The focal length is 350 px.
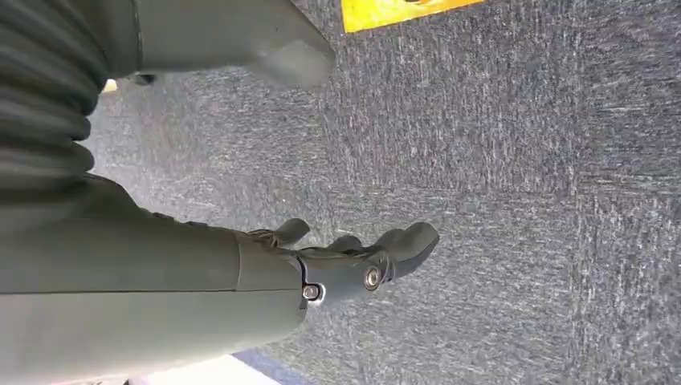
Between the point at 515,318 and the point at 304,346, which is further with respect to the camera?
the point at 304,346

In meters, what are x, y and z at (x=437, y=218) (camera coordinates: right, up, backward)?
(0.189, -0.046, -0.683)

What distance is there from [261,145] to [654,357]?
886mm

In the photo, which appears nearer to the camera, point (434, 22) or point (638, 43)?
point (638, 43)

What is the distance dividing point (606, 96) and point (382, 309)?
620 millimetres

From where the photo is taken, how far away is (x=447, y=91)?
23.33 inches

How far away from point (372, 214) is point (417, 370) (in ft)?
1.350

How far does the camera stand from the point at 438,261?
0.713m

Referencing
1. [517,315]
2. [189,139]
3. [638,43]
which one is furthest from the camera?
[189,139]

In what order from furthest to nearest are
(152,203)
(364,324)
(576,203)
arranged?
(152,203), (364,324), (576,203)

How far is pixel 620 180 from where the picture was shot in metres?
0.488

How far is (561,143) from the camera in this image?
0.517 m

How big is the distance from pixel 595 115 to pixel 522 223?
199 millimetres

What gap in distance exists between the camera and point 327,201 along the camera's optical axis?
0.848 meters

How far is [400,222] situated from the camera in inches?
29.07

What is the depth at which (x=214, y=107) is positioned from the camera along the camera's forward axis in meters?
0.992

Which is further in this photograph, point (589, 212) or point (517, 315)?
point (517, 315)

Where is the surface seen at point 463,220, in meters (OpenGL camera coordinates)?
(0.230, -0.049, -0.651)

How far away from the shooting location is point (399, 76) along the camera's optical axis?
0.638m

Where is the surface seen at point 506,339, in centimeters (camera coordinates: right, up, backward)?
(32.5, -28.5, -67.8)

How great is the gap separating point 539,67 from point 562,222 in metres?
0.244

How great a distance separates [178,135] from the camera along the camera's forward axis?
1146mm

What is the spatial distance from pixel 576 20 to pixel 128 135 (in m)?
1.488
